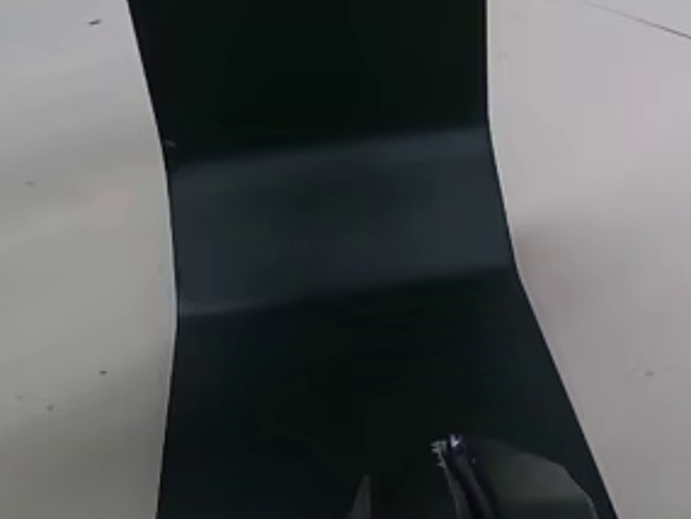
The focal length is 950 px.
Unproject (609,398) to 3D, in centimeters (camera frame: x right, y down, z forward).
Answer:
(3.4, 1.8, 12.3)

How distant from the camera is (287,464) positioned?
11.1 cm

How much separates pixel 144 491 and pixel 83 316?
0.041 metres

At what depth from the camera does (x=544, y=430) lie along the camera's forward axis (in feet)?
0.380

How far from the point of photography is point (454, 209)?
14.3 centimetres

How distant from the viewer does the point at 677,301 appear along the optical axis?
138 mm

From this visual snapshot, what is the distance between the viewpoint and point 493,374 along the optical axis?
12.3 cm

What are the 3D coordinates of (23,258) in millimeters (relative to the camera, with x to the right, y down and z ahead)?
(-55, 0, 164)

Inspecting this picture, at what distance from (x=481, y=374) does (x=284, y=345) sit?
0.027m

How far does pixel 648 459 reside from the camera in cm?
11.3

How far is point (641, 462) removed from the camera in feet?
0.372

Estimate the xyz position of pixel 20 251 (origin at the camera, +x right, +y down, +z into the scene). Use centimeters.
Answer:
(-5.6, -0.1, 16.5)

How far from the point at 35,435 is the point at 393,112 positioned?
0.069m

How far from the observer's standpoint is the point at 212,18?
12.8cm

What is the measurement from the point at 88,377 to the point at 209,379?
0.021 metres

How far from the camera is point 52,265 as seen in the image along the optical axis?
16.1cm
